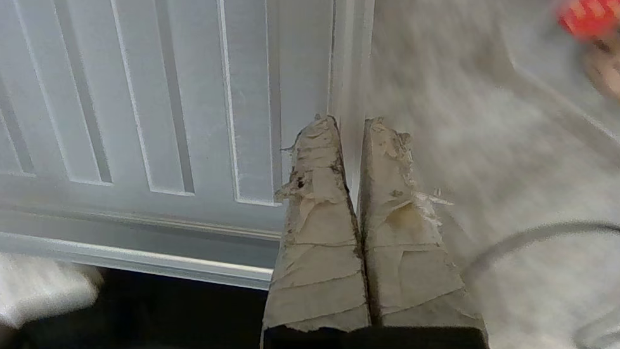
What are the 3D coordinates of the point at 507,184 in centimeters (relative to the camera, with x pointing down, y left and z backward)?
(1.2, -24.7, -50.7)

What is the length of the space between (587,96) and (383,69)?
0.218m

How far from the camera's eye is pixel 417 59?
0.418m

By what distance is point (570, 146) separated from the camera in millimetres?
461

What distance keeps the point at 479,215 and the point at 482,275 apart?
130 mm

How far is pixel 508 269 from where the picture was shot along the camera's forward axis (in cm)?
60.7

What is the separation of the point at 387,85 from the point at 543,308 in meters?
0.475

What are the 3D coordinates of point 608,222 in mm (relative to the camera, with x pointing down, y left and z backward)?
(62, -389, -526)

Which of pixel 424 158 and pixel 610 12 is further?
pixel 424 158

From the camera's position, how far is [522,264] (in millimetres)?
595

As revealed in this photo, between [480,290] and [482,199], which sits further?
[480,290]

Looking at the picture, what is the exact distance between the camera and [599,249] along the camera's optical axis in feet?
1.833

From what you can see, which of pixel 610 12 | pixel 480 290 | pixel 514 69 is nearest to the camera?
pixel 610 12

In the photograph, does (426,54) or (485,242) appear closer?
(426,54)

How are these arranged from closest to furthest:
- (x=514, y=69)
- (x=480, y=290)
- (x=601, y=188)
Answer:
1. (x=514, y=69)
2. (x=601, y=188)
3. (x=480, y=290)

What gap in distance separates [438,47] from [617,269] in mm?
443

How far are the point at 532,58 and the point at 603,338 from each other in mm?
562

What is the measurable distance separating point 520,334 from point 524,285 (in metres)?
0.139

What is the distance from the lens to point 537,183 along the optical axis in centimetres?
50.1

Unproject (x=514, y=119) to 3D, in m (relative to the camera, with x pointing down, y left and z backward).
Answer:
(-0.061, -0.228, -0.449)

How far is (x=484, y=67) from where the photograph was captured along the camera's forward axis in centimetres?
41.5

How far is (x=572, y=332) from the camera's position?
691 mm

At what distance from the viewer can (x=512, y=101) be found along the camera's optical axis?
1.429 ft
